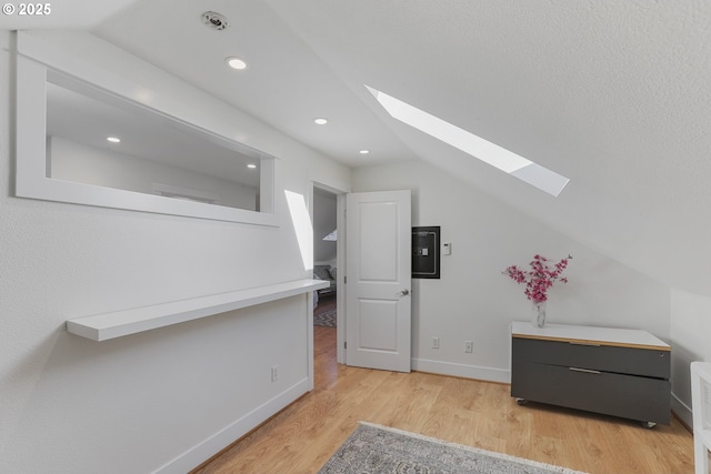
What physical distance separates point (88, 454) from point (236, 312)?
1.02 m

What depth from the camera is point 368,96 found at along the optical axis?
1803 mm

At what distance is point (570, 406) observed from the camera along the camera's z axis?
8.45ft

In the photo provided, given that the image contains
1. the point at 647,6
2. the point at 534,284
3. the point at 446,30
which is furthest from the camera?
the point at 534,284

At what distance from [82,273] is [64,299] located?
0.13 metres

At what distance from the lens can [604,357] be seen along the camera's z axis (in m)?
2.48

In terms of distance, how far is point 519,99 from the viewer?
0.86 m

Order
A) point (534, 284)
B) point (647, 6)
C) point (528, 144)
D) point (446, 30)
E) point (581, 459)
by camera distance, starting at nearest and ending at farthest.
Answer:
point (647, 6), point (446, 30), point (528, 144), point (581, 459), point (534, 284)

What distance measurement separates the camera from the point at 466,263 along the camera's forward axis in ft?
11.3

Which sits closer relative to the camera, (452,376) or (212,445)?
(212,445)

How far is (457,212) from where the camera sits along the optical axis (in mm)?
3486

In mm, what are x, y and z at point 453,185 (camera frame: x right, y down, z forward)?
(1069, -556, 3502)

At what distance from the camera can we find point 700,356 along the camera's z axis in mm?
2322

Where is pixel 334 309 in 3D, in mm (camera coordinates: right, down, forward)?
(-462, 1624, 7242)

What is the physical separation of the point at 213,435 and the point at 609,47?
262 cm

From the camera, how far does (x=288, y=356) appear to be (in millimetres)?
2836

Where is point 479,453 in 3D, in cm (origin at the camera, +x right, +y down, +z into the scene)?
(82, 143, 213)

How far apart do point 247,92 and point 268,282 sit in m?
1.42

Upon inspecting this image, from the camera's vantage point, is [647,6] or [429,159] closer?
[647,6]

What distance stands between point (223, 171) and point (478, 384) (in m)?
4.25

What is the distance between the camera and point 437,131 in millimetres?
1963

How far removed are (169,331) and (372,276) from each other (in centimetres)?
230

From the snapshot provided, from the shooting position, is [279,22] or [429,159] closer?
[279,22]
